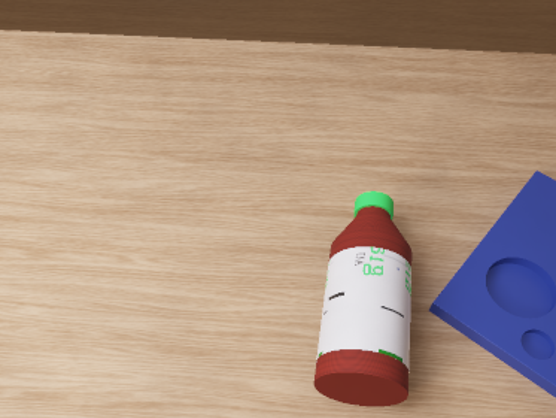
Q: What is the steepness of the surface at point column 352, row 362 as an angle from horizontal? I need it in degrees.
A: 18 degrees
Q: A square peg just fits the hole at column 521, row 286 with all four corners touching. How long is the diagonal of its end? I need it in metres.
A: 0.052 m
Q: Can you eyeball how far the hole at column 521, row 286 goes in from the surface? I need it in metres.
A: 0.009 m
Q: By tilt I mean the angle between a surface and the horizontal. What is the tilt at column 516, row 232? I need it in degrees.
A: 0 degrees
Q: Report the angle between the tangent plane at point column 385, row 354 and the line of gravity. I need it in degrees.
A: 69 degrees
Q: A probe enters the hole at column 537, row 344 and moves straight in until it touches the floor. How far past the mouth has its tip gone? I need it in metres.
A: 0.006 m
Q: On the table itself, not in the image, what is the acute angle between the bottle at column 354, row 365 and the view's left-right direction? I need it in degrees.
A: 81 degrees
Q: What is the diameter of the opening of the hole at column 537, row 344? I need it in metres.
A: 0.023 m
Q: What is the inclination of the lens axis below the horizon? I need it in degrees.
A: 53 degrees
